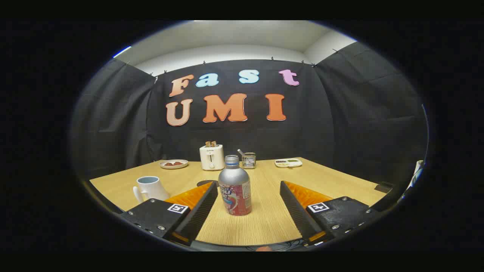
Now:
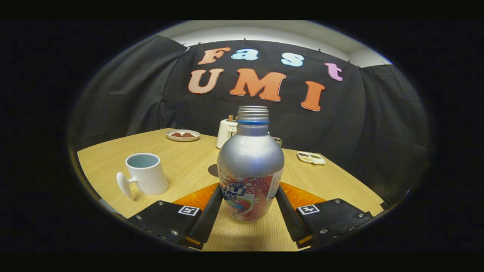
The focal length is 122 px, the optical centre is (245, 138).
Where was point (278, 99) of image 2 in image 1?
[245, 118]
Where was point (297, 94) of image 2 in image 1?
[261, 109]
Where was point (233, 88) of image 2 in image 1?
[205, 117]
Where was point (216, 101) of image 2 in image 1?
[194, 130]
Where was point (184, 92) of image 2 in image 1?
[165, 126]
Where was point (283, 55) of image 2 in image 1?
[240, 73]
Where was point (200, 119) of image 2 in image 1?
[185, 149]
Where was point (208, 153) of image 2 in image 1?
[197, 174]
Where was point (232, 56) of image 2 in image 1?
[196, 84]
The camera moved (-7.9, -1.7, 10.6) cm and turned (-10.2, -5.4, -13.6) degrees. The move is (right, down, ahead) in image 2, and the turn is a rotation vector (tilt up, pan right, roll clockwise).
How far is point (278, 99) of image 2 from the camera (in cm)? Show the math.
Match in image 1: (245, 118)
Lens distortion: too large to triangulate
Depth ~ 76.5 cm
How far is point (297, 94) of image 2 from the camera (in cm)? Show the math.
Match in image 1: (261, 109)
Lens distortion: too large to triangulate
Depth ~ 73.2 cm
